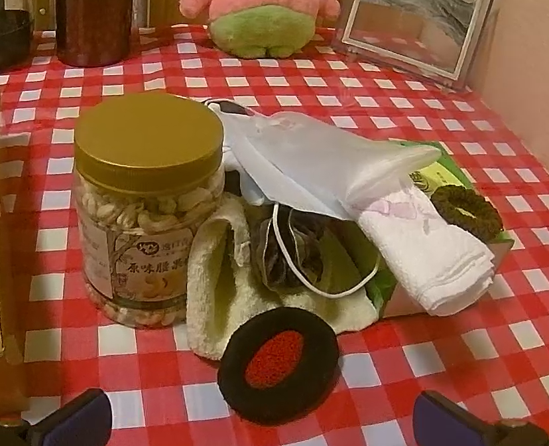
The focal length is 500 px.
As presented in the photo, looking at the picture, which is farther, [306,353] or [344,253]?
[344,253]

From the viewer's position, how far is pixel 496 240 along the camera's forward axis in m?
0.339

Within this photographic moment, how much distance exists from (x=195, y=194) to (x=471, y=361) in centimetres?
24.3

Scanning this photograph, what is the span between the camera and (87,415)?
11.0cm

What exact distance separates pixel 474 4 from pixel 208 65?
0.411 meters

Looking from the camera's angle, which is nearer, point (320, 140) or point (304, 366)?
point (304, 366)

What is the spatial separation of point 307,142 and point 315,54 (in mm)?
432

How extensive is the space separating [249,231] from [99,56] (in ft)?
1.525

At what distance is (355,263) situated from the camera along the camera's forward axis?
401 mm

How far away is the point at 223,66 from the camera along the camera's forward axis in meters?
0.676

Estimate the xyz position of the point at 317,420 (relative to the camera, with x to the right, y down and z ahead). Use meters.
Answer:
(0.028, 0.127, 0.303)

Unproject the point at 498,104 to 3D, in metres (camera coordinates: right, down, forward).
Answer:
(0.347, -0.191, 0.702)

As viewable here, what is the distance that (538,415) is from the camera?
1.053ft

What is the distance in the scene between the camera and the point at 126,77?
628mm

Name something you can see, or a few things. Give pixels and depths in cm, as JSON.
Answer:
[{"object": "face mask", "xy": [309, 167], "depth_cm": 34.6}, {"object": "cream towel", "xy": [213, 280], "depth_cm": 32.1}, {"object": "white folded cloth", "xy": [422, 247], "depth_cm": 28.8}, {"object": "gold lid", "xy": [149, 140], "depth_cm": 28.5}]

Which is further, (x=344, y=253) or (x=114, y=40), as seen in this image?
(x=114, y=40)

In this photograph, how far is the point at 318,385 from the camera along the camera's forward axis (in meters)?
0.310

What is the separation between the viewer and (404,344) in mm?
360
